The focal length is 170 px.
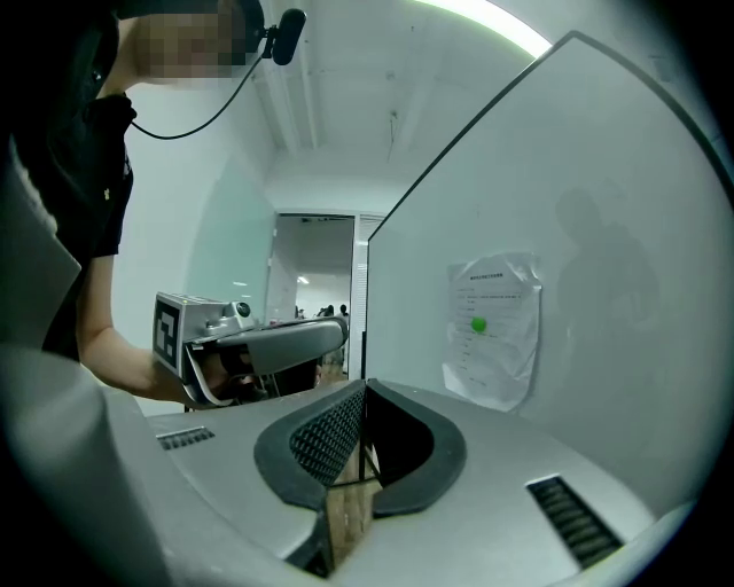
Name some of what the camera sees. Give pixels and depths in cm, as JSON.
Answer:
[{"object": "paper", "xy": [493, 327], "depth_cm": 27.3}]

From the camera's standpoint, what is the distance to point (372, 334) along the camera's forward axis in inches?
34.44

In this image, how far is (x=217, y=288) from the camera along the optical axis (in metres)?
1.010

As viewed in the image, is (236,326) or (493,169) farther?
(493,169)

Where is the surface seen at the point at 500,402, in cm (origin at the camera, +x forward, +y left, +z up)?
(22.9, -23.2, -19.3)

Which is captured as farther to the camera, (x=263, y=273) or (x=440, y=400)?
(x=263, y=273)

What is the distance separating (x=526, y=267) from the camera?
0.721ft

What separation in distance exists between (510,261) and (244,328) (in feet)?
1.289

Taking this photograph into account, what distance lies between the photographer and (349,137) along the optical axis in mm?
1844

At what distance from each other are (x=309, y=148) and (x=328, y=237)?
1.687 m

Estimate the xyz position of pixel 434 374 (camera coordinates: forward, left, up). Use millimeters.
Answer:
(412, -172, -213)

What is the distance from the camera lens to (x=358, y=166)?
1.912 metres

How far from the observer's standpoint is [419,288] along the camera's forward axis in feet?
1.709

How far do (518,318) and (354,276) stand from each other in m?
1.571

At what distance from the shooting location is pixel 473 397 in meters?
0.287

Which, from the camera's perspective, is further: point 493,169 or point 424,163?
point 424,163

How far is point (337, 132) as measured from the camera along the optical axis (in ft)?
5.814

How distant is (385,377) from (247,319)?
2.121ft
